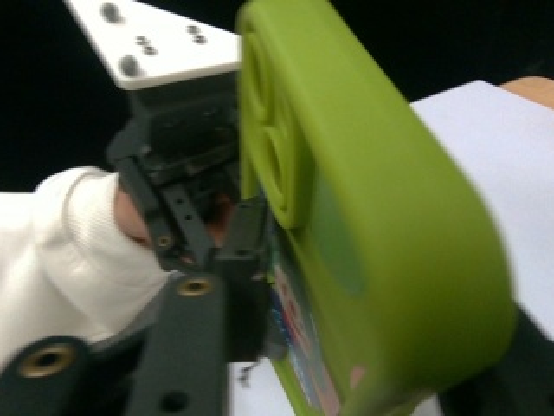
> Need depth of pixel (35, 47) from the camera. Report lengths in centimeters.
Roughly 75.4 cm.
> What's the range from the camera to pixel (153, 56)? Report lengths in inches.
Roughly 5.6 in.
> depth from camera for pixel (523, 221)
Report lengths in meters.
Roughly 0.341 m.
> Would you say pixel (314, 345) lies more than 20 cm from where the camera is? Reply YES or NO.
NO.
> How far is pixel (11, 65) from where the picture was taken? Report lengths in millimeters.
Roughly 753 mm.
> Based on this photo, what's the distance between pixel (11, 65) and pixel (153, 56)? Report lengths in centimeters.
Roughly 81.8 cm.
